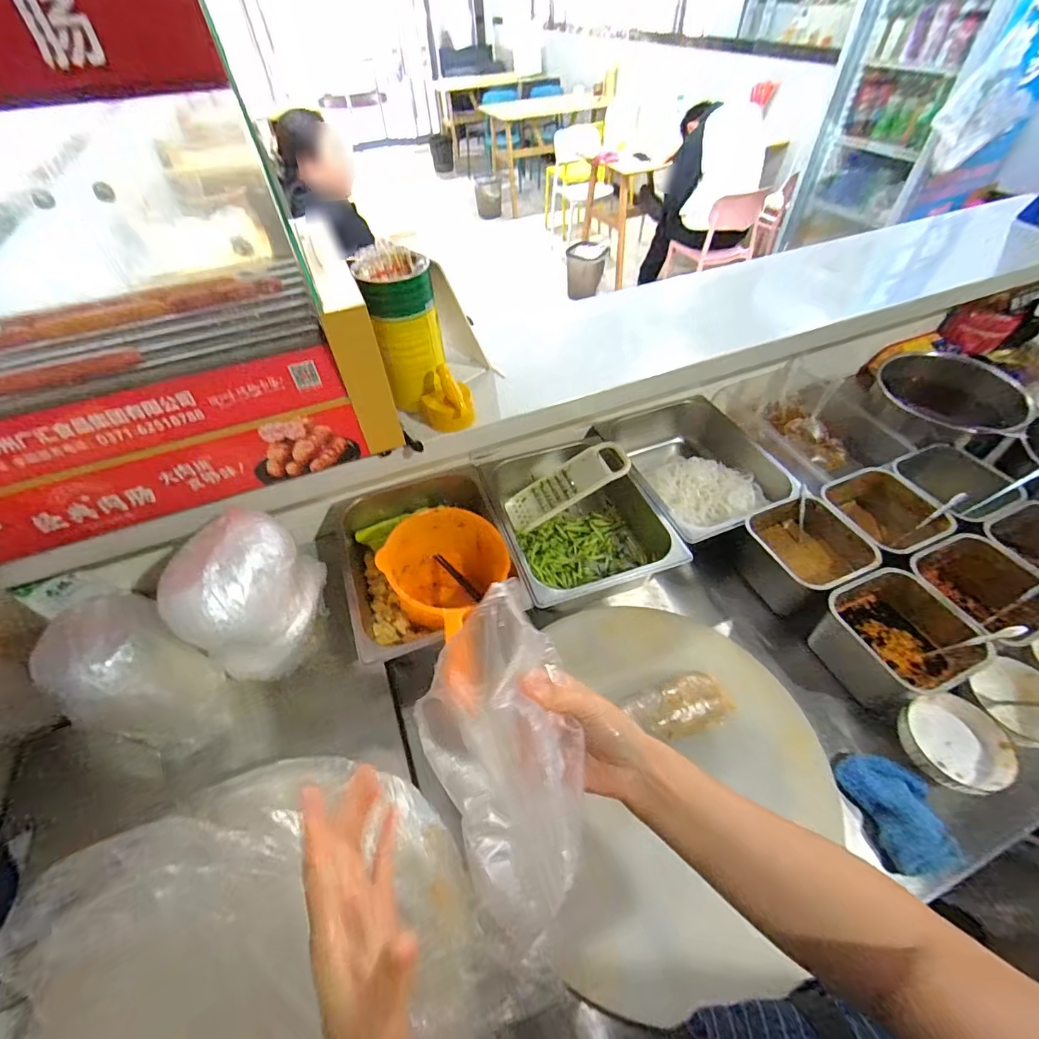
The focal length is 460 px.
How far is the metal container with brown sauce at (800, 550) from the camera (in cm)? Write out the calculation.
Endpoints: (746, 583), (849, 522)
Physical span ≈ 19.5 cm
Span in pixels = √((849 - 746)² + (583 - 522)²) = 120 px
Depth = focal length × physical span / span in pixels = 460 × 19.5 / 120 = 74.8 cm
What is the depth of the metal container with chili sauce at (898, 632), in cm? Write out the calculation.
Endpoints: (842, 587), (944, 690)
Physical span ≈ 20.5 cm
Span in pixels = √((944 - 842)² + (690 - 587)²) = 145 px
Depth = focal length × physical span / span in pixels = 460 × 20.5 / 145 = 65.0 cm
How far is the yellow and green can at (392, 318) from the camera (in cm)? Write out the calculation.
Endpoints: (362, 250), (417, 414)
Physical span ≈ 25.0 cm
Span in pixels = √((417 - 362)² + (414 - 250)²) = 173 px
Depth = focal length × physical span / span in pixels = 460 × 25.0 / 173 = 66.5 cm
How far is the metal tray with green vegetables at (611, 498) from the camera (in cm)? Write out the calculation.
Endpoints: (554, 448), (619, 592)
Physical span ≈ 28.5 cm
Span in pixels = √((619 - 554)² + (592 - 448)²) = 158 px
Depth = focal length × physical span / span in pixels = 460 × 28.5 / 158 = 83.0 cm
